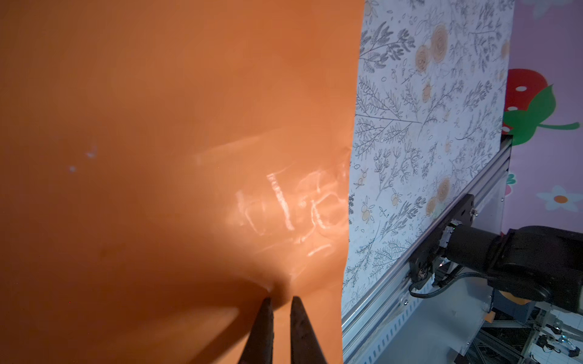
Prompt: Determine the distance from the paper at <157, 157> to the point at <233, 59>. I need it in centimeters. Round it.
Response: 3

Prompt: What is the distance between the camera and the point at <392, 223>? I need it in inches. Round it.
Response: 11

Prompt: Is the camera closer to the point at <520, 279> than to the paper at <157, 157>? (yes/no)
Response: No.

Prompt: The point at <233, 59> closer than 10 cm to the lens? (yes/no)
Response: Yes.

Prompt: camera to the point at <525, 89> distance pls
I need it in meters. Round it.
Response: 0.40

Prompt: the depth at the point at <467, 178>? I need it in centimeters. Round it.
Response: 37

